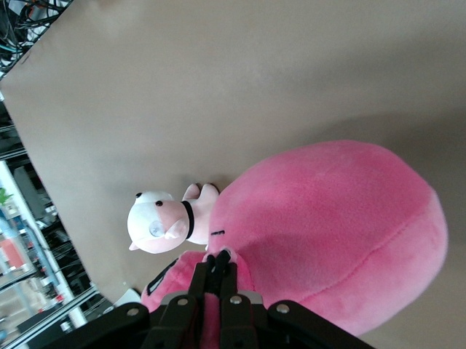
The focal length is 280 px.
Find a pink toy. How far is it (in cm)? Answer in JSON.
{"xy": [162, 222], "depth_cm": 46.1}
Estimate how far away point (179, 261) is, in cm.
16.7
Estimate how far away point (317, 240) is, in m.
0.174
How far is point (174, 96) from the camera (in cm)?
53.3
